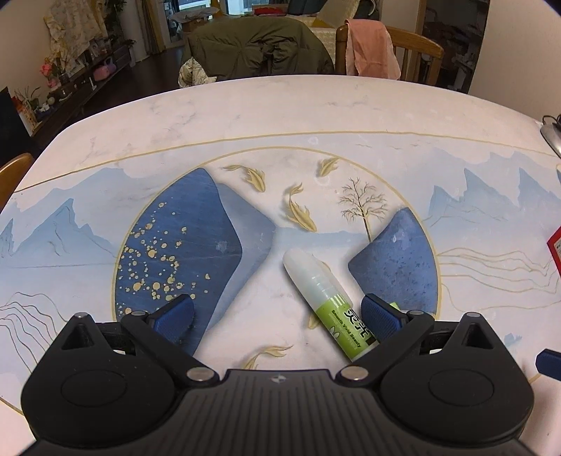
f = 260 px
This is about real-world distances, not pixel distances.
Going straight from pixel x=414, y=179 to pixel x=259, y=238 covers 162 millimetres.
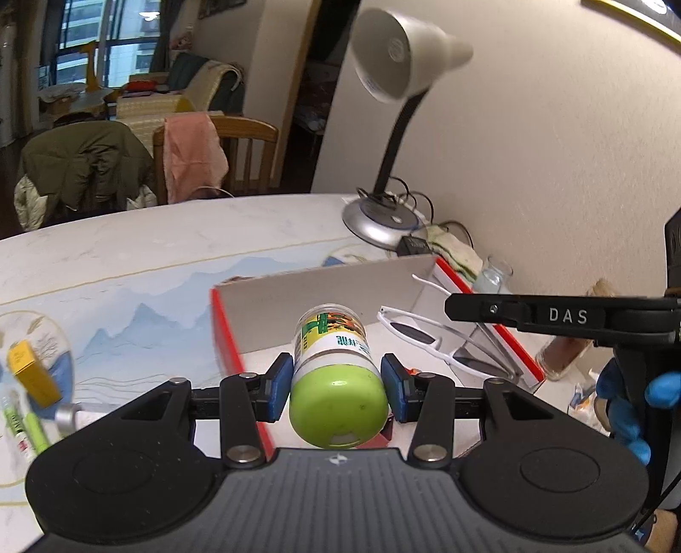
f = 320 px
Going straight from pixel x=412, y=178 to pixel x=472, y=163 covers 203 millimetres.
